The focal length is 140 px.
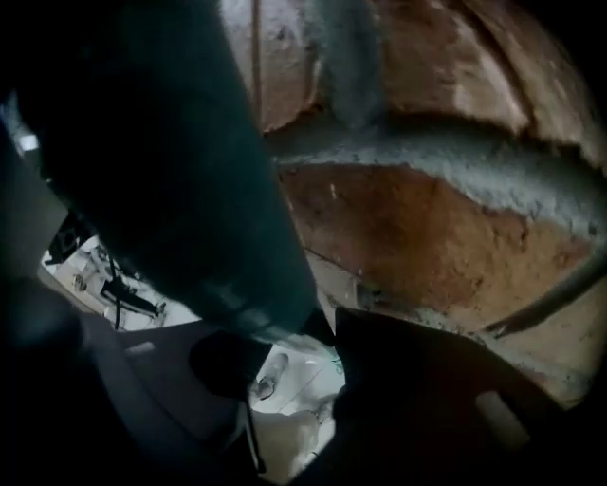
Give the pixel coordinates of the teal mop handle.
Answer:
[189, 171]

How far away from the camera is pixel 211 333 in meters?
0.05
